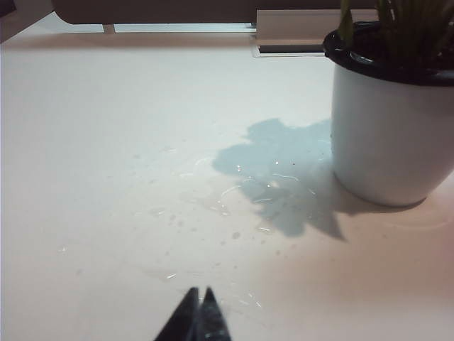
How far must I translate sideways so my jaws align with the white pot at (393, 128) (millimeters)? Something like 121mm right.
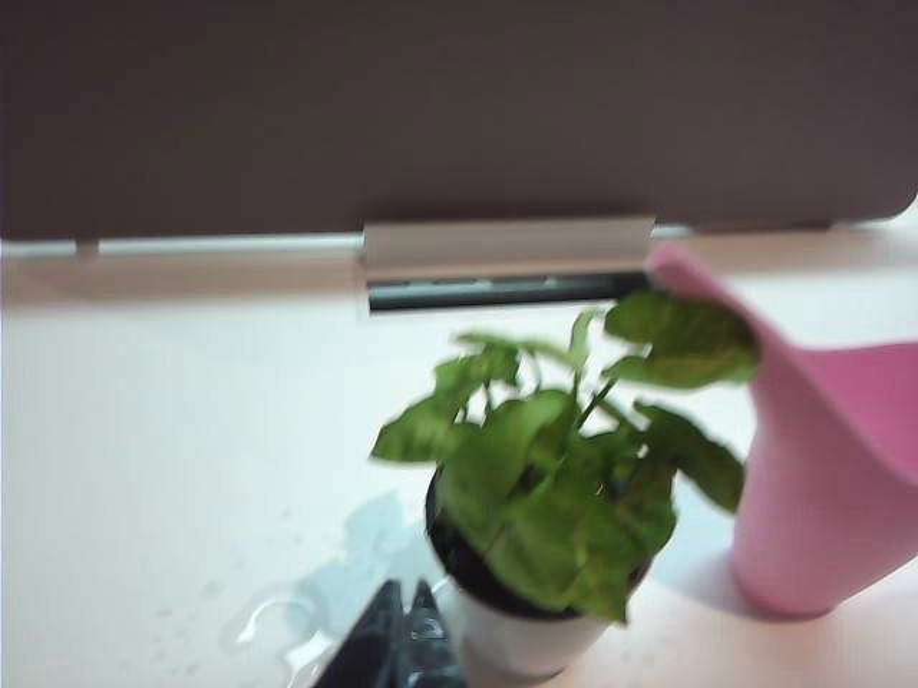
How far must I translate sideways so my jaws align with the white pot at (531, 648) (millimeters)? Something like 43mm right.
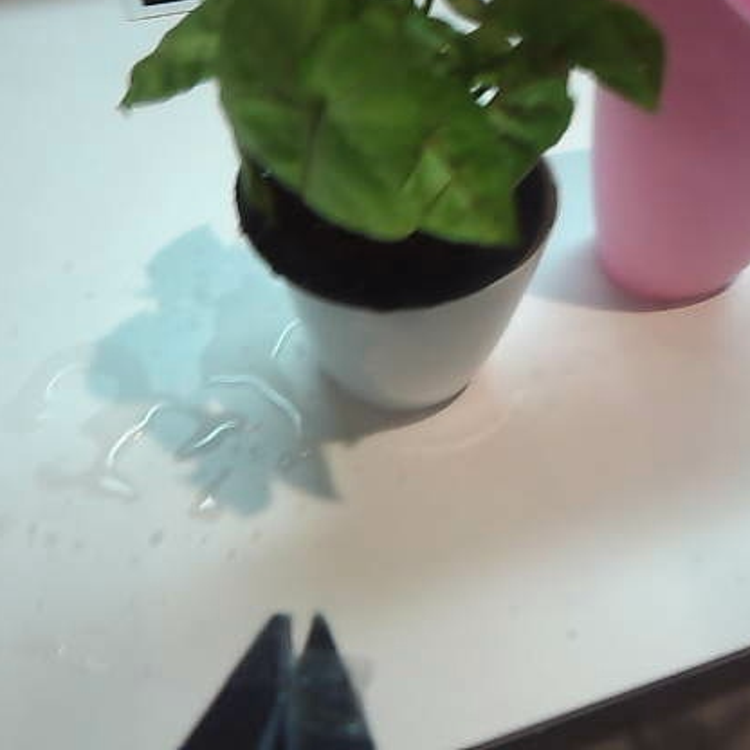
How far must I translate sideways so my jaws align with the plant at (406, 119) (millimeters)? Something like 15mm right.
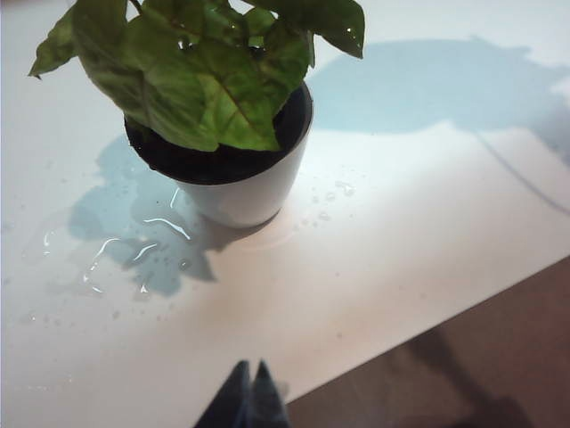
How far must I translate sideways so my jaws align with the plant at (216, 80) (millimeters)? Something like 29mm left.
